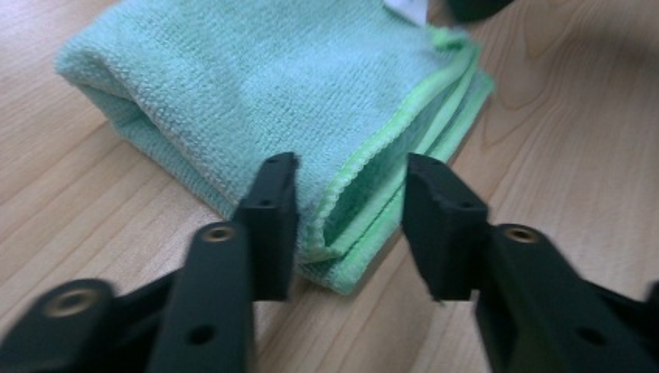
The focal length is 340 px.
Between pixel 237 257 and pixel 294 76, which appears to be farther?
pixel 294 76

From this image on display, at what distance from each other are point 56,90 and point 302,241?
124 millimetres

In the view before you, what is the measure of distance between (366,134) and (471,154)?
0.196 feet

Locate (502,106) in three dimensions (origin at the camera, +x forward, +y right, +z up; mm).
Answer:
(166, 86, 40)

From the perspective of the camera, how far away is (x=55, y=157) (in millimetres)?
124

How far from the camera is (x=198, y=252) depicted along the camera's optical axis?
66mm

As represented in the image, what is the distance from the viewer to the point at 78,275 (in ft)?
0.353

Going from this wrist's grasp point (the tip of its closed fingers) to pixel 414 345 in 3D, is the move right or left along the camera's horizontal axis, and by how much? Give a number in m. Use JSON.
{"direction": "right", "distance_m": 0.018}

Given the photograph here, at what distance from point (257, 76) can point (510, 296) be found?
102mm

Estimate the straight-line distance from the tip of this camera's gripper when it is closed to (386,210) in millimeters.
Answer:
13

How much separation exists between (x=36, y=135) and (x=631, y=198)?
0.249 metres

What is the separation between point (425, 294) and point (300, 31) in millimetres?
112

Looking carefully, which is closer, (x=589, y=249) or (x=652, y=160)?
(x=589, y=249)

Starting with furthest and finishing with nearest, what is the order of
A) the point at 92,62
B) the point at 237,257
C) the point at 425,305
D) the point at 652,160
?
the point at 652,160 > the point at 425,305 > the point at 92,62 > the point at 237,257

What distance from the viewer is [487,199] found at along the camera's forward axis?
0.141 m

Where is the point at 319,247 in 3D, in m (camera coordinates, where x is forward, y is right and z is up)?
(0.098, -0.003, -0.018)

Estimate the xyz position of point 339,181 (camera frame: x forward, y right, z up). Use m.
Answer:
(0.103, 0.003, 0.002)

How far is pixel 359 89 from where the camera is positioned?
0.127m

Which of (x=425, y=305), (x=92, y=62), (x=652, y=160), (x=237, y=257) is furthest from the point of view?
(x=652, y=160)

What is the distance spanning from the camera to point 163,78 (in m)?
0.098

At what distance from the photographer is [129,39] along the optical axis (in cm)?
9.7

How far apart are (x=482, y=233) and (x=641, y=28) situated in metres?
0.233

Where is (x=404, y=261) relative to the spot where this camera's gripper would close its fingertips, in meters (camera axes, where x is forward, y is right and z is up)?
(0.012, 0.018, -0.026)

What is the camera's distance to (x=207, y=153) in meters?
0.100

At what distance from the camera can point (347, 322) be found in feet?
0.368

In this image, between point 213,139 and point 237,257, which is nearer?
point 237,257

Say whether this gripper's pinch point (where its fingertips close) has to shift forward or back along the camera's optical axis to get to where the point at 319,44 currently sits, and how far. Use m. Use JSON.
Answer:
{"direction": "forward", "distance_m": 0.026}
